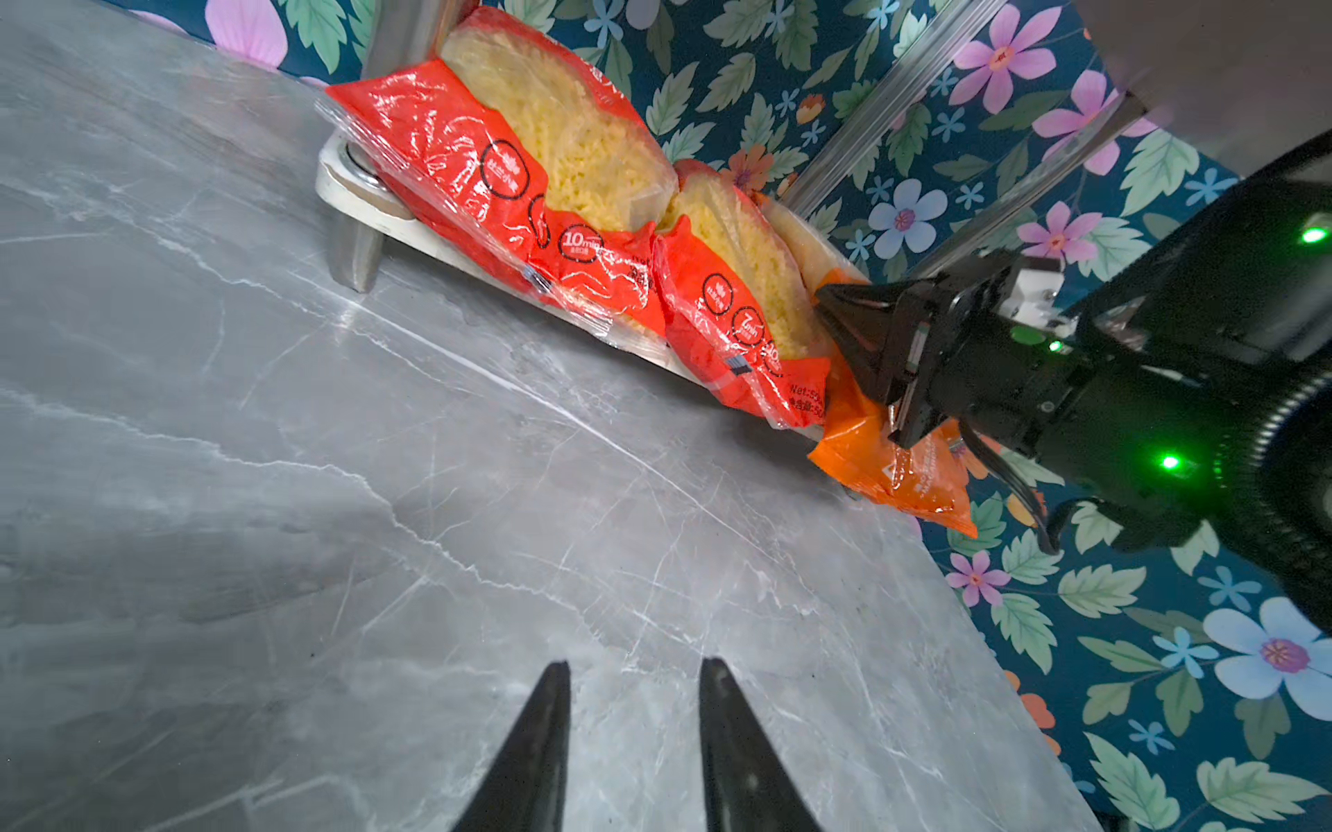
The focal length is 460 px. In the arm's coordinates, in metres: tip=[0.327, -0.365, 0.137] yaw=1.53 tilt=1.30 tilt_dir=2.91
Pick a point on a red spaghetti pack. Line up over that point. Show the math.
Red spaghetti pack: pixel (510, 145)
Spot straight below the gripper: (440, 789)
Offset right in the picture ≈ -0.066 m (as if seen from straight overhead; perspective puts the point's pixel right of the landing spot)
Offset up in the picture ≈ 0.189 m
Picture right, in the arm's axes = (cos(yaw), sin(yaw)) = (cos(1.53), sin(1.53)) = (0.041, 0.999)
Picture up, in the arm's axes = (-sin(yaw), cos(yaw)) = (-0.999, 0.041)
Move = offset right * picture right + offset up * picture up = -0.066 * (0.041, 0.999) + 0.189 * (-0.999, 0.041) = (-0.192, -0.058) m
New position = tip + move = (0.327, -0.365) + (-0.192, -0.058) = (0.135, -0.423) m
Length of the move = sqrt((-0.192)^2 + (-0.058)^2) = 0.201 m
Lined up to begin with (within 0.02 m)? 0.201 >= 0.02, so no
